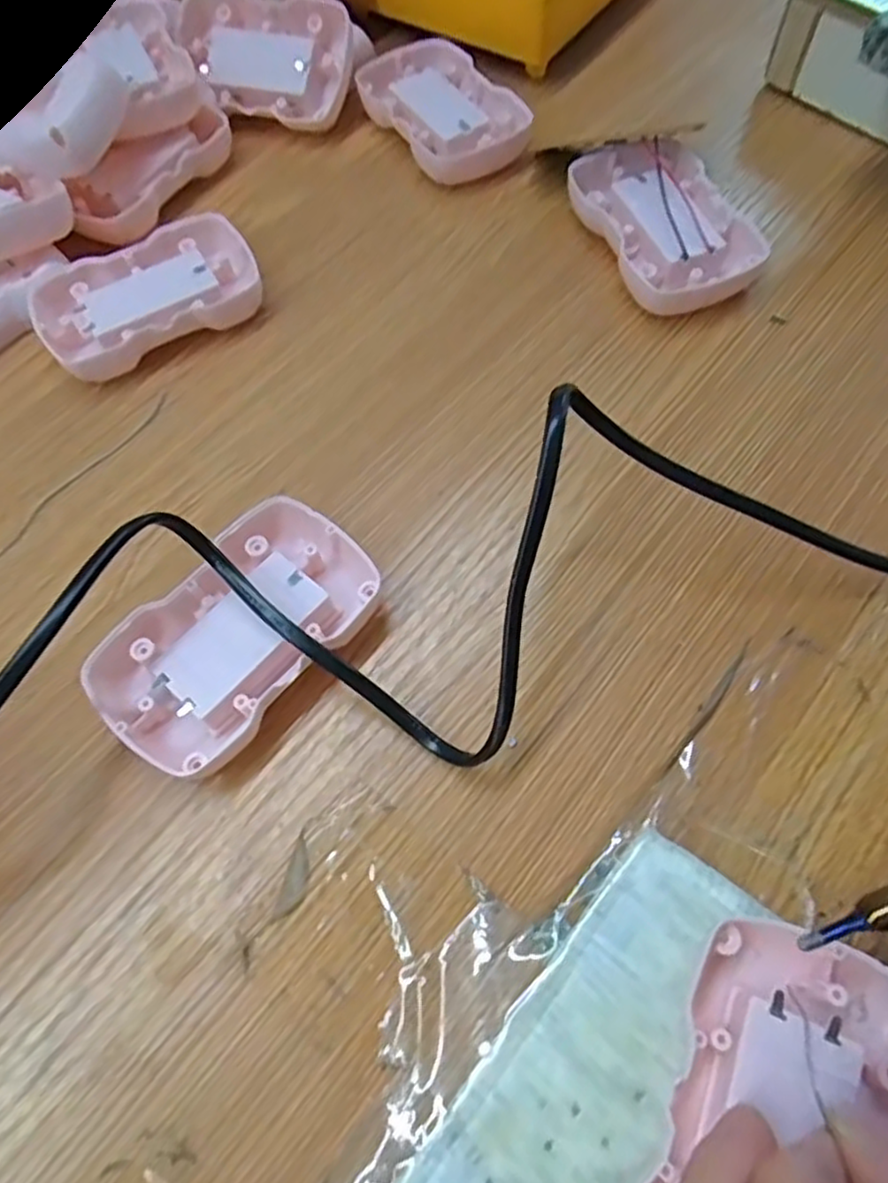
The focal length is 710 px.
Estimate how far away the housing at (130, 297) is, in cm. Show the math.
Endpoints: (40, 341), (252, 252)
Physical size ≈ 9.5 cm
Size in pixels = √((252 - 40)² + (341 - 252)²) = 230 px
Distance from the camera = focal length · physical size / size in pixels = 710 · 9.5 / 230 = 29.3 cm
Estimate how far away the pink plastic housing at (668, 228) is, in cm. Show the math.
Endpoints: (611, 145), (720, 303)
Physical size ≈ 8.0 cm
Size in pixels = √((720 - 611)² + (303 - 145)²) = 192 px
Distance from the camera = focal length · physical size / size in pixels = 710 · 8.0 / 192 = 29.6 cm
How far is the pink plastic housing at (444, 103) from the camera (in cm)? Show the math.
Endpoints: (389, 50), (504, 168)
Physical size ≈ 7.8 cm
Size in pixels = √((504 - 389)² + (168 - 50)²) = 165 px
Distance from the camera = focal length · physical size / size in pixels = 710 · 7.8 / 165 = 33.6 cm
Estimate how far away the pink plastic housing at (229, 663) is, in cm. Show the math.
Endpoints: (122, 744), (340, 528)
Physical size ≈ 9.7 cm
Size in pixels = √((340 - 122)² + (744 - 528)²) = 307 px
Distance from the camera = focal length · physical size / size in pixels = 710 · 9.7 / 307 = 22.4 cm
